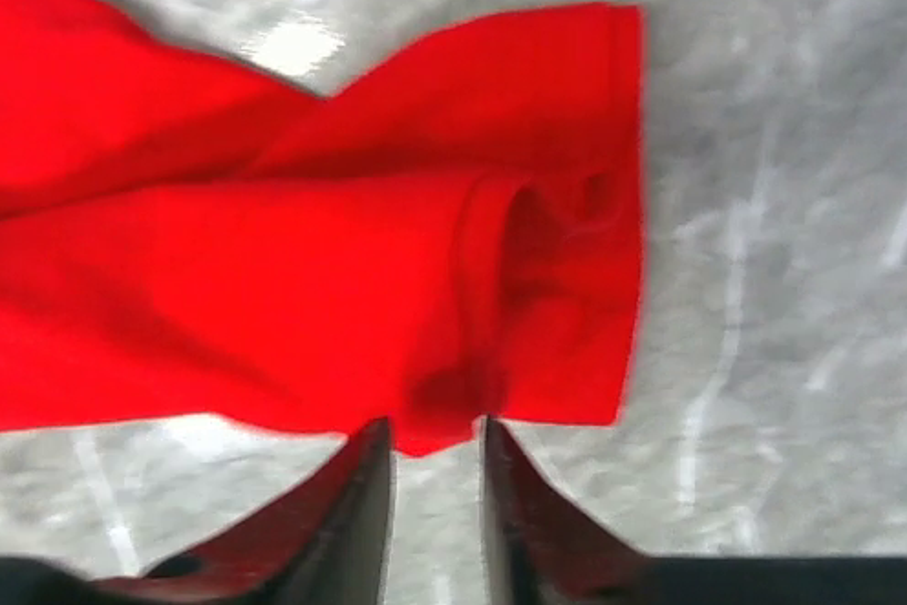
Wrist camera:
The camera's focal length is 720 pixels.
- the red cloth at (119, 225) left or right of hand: left
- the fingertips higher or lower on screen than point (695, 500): higher
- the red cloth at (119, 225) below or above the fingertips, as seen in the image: above
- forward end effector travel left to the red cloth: 0.08 m
